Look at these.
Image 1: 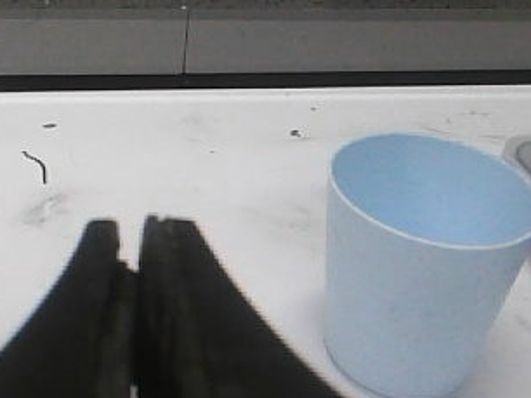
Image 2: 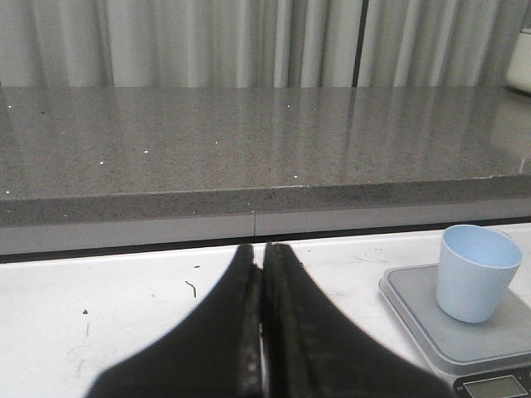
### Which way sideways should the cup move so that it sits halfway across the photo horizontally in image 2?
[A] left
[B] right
[A] left

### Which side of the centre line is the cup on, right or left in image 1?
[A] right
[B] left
[A] right

